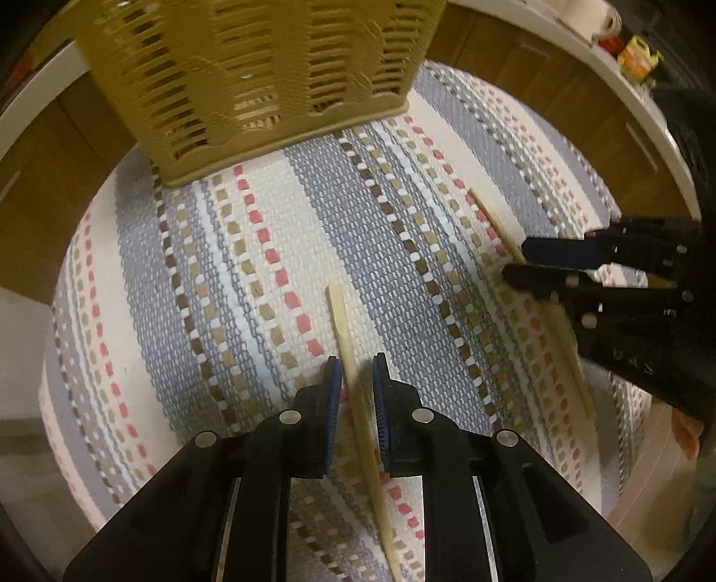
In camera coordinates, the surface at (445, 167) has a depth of 0.165 m.
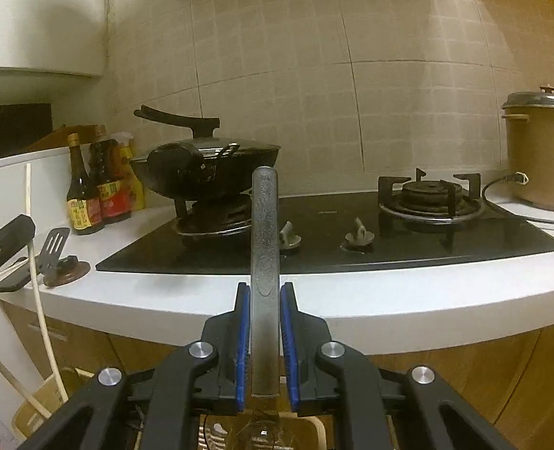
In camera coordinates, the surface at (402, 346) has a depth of 0.252 m.
